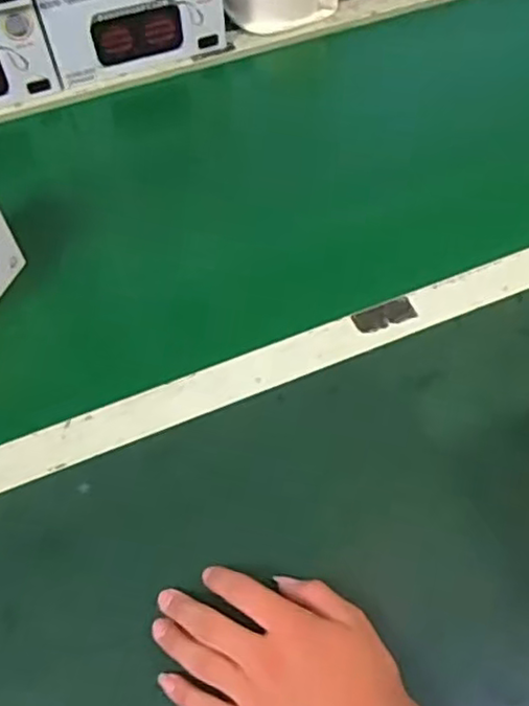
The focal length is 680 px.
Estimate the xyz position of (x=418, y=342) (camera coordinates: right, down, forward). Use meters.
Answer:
(0.127, -0.008, 0.552)

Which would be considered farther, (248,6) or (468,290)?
(248,6)

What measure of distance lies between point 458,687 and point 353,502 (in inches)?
5.34

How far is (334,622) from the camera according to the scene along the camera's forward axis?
405mm

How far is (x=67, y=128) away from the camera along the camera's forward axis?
774mm

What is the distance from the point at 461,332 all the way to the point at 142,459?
10.87 inches

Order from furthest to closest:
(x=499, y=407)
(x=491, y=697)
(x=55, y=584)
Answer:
(x=499, y=407) > (x=55, y=584) > (x=491, y=697)

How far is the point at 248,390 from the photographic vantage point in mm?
538

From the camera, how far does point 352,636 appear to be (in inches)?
15.65

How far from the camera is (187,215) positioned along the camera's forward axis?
0.831m

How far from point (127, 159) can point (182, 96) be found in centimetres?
9.7

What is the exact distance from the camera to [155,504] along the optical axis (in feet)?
1.579

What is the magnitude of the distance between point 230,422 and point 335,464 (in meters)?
0.086

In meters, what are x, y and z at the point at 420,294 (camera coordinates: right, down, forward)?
(0.134, -0.050, 0.576)

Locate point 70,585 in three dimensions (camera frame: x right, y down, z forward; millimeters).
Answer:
(-128, 155, 453)

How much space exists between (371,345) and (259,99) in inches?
15.84

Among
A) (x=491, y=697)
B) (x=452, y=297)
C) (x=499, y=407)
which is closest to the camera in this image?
(x=491, y=697)

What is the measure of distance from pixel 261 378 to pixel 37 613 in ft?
0.755

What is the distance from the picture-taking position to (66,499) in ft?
1.602

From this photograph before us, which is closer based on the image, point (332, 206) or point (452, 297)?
point (452, 297)

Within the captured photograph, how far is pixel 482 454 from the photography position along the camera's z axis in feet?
1.640

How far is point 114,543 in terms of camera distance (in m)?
0.467
